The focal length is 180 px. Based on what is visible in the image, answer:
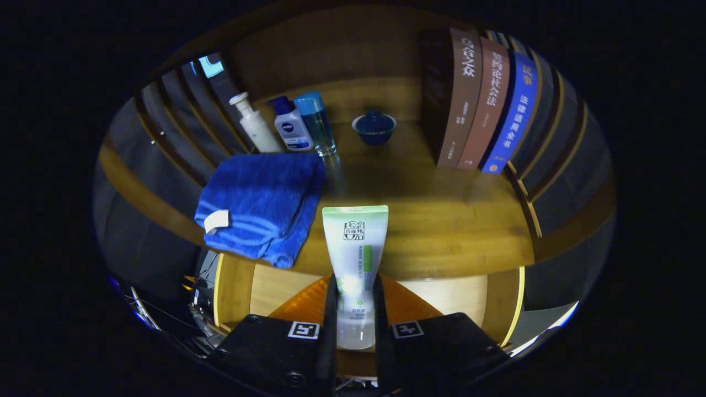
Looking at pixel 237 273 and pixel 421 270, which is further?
pixel 237 273

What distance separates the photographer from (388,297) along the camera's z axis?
9.4cm

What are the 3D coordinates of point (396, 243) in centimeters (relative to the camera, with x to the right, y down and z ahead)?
(4.8, 5.4, 21.4)

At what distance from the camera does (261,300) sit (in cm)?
28.8

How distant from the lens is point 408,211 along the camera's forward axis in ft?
0.771

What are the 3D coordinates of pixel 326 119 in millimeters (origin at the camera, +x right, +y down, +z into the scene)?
(-47, -150, 243)

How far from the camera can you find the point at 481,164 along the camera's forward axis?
0.796ft

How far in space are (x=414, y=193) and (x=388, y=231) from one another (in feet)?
0.250

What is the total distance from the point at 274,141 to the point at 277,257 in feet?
0.789

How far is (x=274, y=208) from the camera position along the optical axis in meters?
0.193

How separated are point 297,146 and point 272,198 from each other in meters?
0.170

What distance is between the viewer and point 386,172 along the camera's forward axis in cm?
27.7

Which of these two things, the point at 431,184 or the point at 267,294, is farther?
the point at 267,294

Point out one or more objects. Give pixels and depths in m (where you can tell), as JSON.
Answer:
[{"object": "desk", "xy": [441, 220], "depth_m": 0.220}, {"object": "tube", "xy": [355, 248]}, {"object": "blue towel", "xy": [259, 200], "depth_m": 0.200}, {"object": "open drawer", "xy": [441, 291], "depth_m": 0.288}]

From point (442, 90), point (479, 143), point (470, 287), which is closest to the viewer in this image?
point (442, 90)

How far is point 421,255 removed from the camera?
200 mm

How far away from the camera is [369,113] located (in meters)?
0.267

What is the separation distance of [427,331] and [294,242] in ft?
0.624
